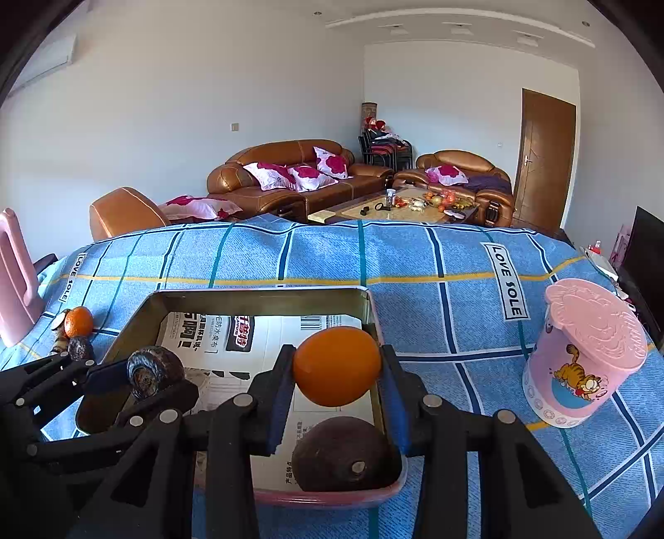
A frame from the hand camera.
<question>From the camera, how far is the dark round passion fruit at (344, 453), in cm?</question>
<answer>Seen from the camera, the dark round passion fruit at (344, 453) lies at a depth of 9.2 cm.</answer>
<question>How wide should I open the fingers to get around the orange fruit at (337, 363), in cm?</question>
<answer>Width-wise, the orange fruit at (337, 363) comes in at 3.9 cm.</answer>
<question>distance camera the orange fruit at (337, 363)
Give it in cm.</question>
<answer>The orange fruit at (337, 363) appears at a camera distance of 10.1 cm.</answer>
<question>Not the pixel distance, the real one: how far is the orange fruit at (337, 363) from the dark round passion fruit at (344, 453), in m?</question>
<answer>From the orange fruit at (337, 363) to the dark round passion fruit at (344, 453) it is 0.041 m.</answer>
